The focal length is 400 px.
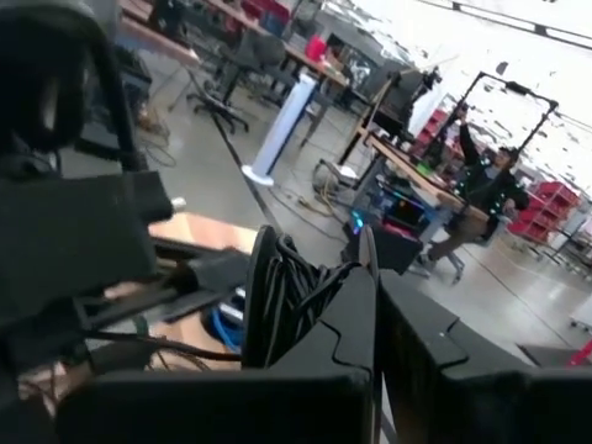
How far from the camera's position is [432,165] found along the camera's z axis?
3.592 m

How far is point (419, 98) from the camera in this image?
11.959 ft

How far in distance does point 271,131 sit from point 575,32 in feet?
10.083

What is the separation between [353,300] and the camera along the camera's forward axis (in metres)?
0.080

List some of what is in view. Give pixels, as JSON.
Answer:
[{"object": "cords", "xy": [279, 290]}]

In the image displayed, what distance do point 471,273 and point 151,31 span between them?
3.748m

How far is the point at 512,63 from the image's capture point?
4.635 meters

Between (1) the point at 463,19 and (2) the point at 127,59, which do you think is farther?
(1) the point at 463,19

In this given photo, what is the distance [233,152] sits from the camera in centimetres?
363.1

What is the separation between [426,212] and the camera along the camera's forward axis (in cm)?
319.4

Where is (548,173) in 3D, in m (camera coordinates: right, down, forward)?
(3.352, -0.647, 4.958)

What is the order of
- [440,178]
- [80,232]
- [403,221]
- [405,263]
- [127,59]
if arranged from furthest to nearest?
[440,178]
[403,221]
[405,263]
[127,59]
[80,232]

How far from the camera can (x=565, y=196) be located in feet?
16.303

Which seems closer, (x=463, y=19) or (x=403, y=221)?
(x=403, y=221)

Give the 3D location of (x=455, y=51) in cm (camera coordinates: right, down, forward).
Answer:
(202.9, -216.6, 483.3)

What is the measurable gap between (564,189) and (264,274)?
602.2cm

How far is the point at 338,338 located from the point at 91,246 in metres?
0.089

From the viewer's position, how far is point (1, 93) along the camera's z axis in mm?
137
